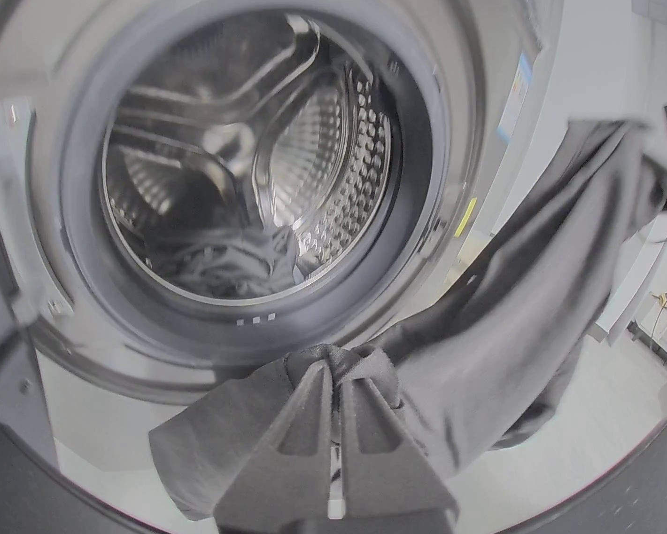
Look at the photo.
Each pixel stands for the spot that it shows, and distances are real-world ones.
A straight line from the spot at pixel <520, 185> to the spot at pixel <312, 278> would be 2363 mm long.
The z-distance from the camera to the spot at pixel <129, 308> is 142 mm.
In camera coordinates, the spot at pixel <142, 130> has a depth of 270 mm.
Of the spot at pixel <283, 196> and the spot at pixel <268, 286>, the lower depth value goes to the spot at pixel <268, 286>.
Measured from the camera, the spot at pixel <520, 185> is 1789 mm away.
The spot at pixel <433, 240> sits 310 mm from the camera.
